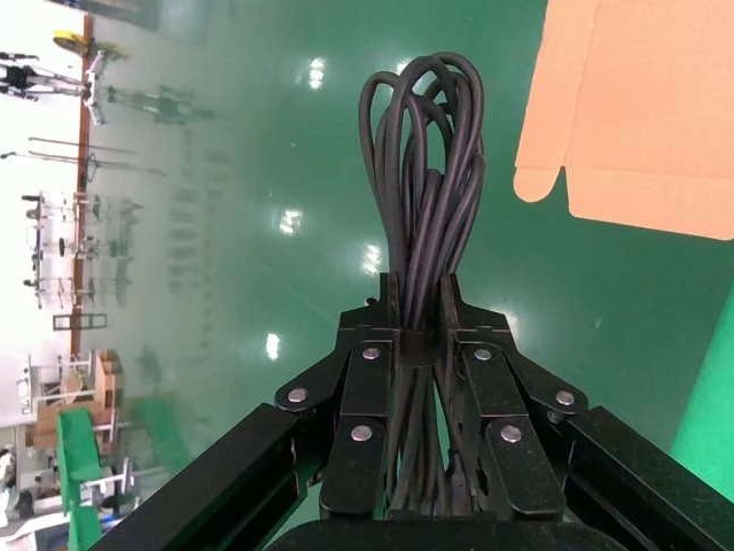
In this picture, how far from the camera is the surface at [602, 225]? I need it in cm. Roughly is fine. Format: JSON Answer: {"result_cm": 47}
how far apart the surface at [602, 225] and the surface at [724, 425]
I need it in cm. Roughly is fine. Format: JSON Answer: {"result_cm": 20}
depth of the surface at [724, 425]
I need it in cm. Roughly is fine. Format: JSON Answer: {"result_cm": 39}
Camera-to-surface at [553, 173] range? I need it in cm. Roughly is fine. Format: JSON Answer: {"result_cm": 51}
